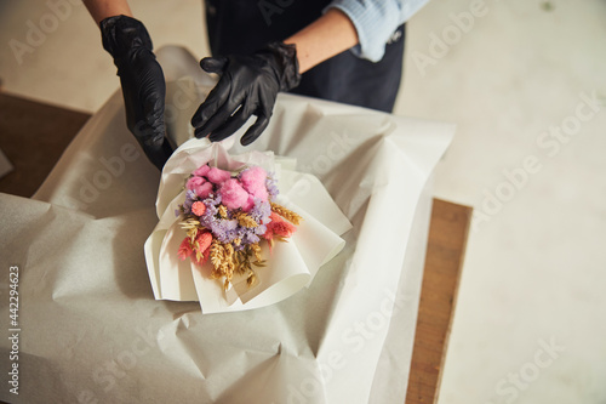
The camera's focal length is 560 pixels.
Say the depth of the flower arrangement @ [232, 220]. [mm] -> Depth: 711 millimeters.
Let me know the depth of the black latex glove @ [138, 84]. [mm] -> The depth is 785 millimeters.
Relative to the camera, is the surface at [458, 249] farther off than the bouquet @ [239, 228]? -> Yes.
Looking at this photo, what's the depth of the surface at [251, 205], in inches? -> 28.2 inches.
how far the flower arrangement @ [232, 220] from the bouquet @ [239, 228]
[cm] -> Roughly 1.4 centimeters in a straight line.
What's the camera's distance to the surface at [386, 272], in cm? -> Around 77.4 centimeters.
